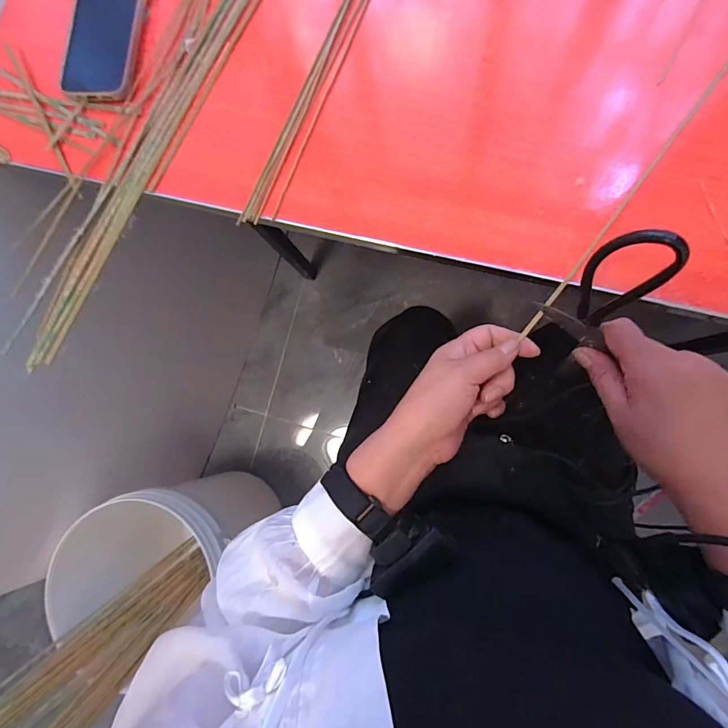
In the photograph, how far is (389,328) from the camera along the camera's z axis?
624 mm

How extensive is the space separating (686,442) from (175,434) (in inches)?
37.55

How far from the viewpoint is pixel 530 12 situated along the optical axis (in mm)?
358

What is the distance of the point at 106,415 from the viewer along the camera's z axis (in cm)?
73.9

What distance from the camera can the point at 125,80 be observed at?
0.402 metres

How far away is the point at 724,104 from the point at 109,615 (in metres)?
1.109

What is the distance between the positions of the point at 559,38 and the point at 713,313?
271 millimetres

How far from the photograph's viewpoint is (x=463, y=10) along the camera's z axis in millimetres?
365

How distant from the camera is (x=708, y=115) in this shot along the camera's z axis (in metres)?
0.320

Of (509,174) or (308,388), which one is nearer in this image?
(509,174)

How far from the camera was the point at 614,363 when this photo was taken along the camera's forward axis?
29.7cm

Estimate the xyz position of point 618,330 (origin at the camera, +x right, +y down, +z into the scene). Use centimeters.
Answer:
(18.6, -2.5, 29.2)

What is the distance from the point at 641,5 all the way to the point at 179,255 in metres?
0.823

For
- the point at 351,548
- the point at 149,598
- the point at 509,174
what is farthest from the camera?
the point at 149,598

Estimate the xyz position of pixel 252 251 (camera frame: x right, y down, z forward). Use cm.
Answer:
(-28.6, -29.0, 104.4)

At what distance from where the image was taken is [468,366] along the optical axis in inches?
12.01

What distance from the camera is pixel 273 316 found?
1122mm

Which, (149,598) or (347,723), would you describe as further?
(149,598)

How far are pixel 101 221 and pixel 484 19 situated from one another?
1.329ft

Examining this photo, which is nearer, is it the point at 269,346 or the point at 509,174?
the point at 509,174

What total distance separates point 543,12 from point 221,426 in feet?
3.377

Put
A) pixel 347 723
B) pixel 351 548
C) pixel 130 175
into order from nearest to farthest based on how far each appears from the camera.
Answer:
pixel 347 723, pixel 351 548, pixel 130 175

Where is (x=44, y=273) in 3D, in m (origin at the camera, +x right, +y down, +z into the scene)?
(-0.309, -0.088, 0.399)
